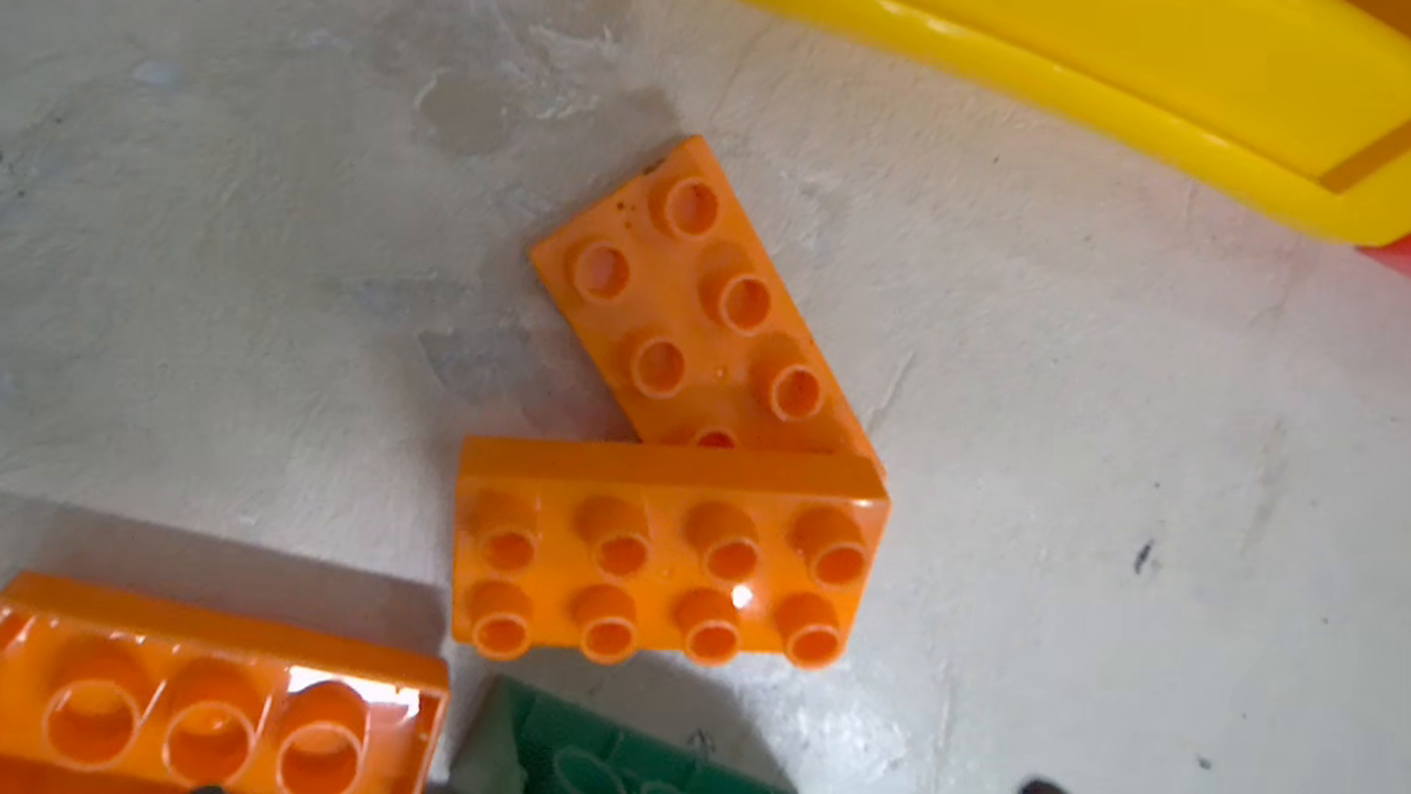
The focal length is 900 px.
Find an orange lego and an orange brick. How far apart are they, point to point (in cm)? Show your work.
Orange lego: pixel (131, 701), depth ≈ 12.7 cm
Orange brick: pixel (656, 267), depth ≈ 13.9 cm
Gap in the image plane ≈ 9.5 cm
Depth gap = 13.9 − 12.7 = 1.2 cm
Total distance = √(gap in the image plane² + depth gap²) = √(9.5² + 1.2²) = 9.6 cm
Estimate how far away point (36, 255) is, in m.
0.130
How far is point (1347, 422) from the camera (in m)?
0.184
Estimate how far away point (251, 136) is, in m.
0.133
